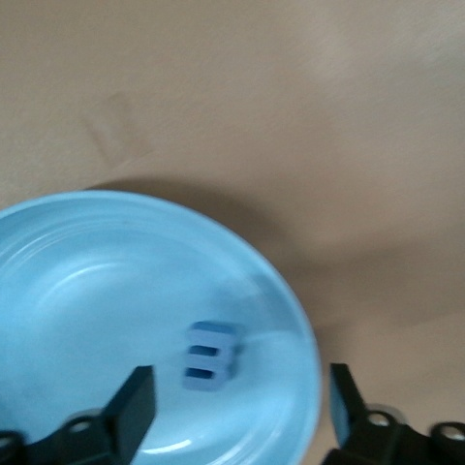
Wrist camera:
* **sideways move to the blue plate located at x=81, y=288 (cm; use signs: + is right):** -8.4
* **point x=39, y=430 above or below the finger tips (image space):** below
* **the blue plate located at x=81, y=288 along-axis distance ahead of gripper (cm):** 2.9
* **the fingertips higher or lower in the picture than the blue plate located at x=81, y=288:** lower
